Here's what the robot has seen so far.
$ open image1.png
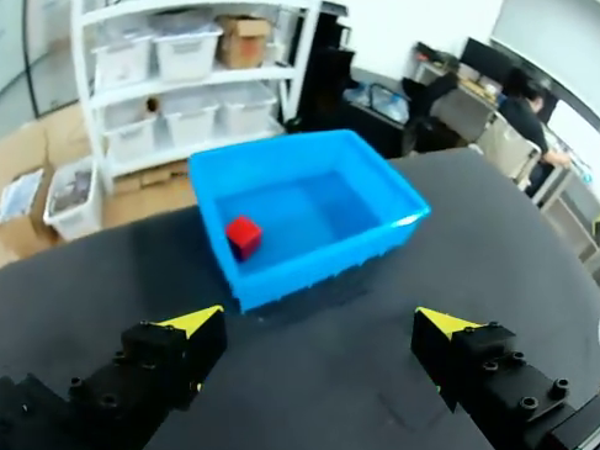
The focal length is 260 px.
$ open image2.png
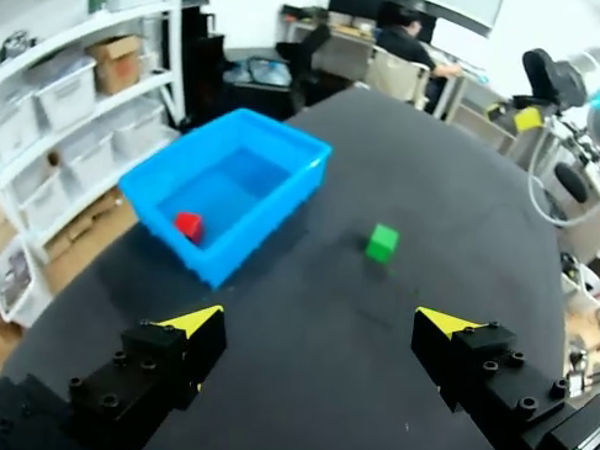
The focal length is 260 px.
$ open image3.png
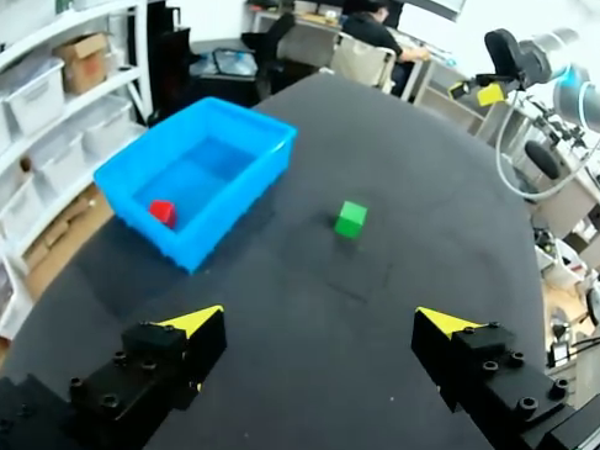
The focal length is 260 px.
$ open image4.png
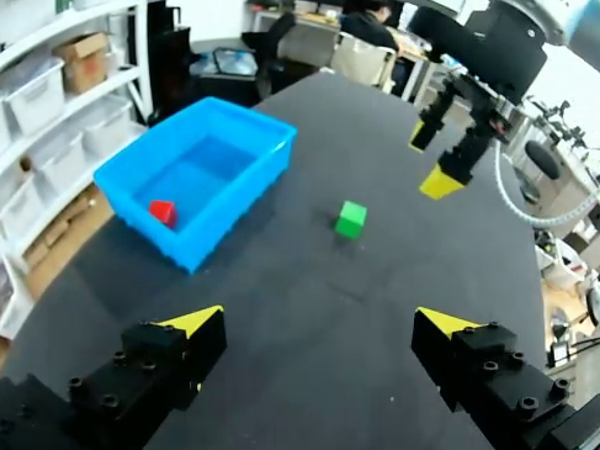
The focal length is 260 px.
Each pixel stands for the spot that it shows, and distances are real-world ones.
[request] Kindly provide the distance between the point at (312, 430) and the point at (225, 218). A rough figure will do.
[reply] 23 centimeters.
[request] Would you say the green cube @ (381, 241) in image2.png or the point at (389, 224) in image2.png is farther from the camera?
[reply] The point at (389, 224) in image2.png.
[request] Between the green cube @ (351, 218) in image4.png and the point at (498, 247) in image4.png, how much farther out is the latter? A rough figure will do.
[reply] 6 centimeters.
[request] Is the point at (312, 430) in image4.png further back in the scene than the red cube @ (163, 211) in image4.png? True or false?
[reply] False.
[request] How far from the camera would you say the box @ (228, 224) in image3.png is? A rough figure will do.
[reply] 29 centimeters.
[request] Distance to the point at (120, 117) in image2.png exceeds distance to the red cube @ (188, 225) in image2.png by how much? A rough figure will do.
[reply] 86 centimeters.
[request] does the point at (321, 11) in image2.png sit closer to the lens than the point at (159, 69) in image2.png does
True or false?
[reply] False.
